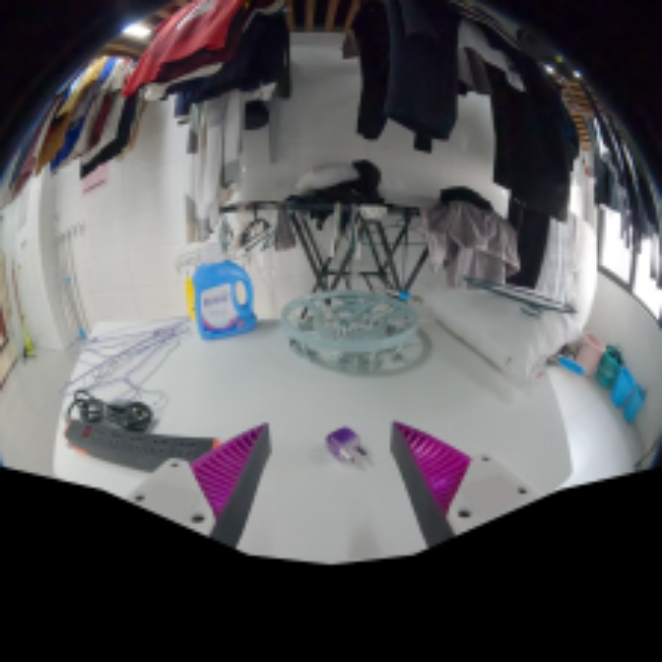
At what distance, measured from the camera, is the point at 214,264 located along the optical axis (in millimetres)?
528

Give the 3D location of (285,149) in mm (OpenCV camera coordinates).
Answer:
(-291, -1140, 1318)

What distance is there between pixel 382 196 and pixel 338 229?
382 millimetres

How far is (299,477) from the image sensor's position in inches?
11.61

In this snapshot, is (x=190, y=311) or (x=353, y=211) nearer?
(x=353, y=211)

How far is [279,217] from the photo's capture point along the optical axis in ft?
4.115

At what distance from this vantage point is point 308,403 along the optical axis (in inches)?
16.78

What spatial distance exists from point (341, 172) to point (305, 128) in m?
0.500

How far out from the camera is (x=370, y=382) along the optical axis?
48.2 centimetres

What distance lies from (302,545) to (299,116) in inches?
74.11

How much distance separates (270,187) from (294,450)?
1586mm

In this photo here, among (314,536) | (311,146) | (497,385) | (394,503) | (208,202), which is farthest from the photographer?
(311,146)

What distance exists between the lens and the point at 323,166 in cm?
119.0

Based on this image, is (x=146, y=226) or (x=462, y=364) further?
(x=146, y=226)

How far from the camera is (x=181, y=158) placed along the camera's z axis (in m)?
1.219

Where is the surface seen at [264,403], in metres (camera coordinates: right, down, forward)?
(-0.114, 0.125, 0.419)

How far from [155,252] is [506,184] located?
91.76 inches

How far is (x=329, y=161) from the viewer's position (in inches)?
55.03

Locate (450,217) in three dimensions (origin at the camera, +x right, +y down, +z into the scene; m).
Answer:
(0.564, -0.533, 1.046)

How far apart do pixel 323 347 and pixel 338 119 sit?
158.3 centimetres

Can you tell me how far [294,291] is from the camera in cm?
186.9

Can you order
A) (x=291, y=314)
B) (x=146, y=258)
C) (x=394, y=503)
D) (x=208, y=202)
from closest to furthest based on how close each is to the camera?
(x=394, y=503)
(x=291, y=314)
(x=208, y=202)
(x=146, y=258)

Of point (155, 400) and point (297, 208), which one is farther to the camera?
point (297, 208)
